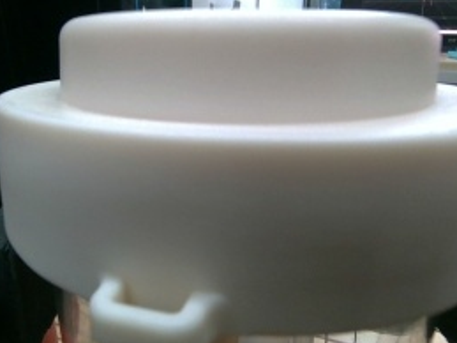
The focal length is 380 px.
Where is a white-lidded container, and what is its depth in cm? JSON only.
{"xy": [258, 193], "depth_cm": 4.4}
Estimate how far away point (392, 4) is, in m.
1.523
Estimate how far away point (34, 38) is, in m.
1.191
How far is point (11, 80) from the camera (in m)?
1.226
